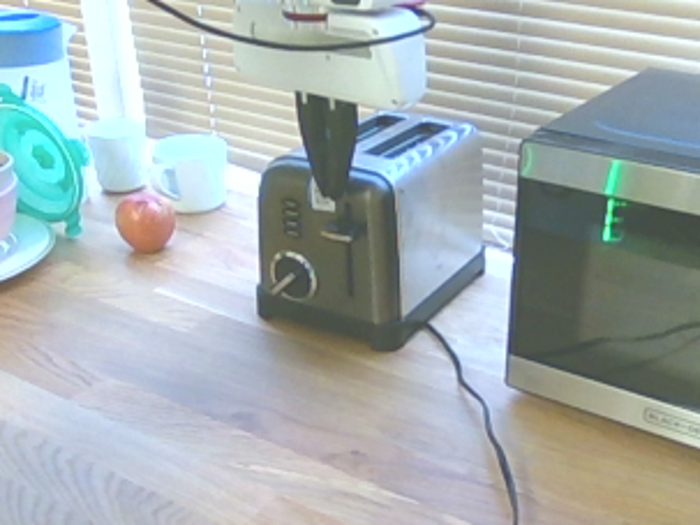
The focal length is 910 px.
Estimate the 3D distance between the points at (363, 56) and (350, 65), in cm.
1.8
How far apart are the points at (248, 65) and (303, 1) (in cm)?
12.2
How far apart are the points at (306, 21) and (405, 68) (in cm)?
9.5
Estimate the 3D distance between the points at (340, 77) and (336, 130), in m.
0.05
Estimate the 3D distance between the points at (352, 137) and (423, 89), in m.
0.10
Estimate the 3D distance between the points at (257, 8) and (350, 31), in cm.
10.6
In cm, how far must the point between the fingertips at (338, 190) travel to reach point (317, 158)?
3.6
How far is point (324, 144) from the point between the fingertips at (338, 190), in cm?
4.6
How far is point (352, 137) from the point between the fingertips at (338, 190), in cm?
5.8
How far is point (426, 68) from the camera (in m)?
0.73
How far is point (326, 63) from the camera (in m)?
0.75
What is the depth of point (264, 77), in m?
0.81
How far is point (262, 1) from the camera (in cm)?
77.1
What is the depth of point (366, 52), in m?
0.72
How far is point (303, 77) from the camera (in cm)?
77.6
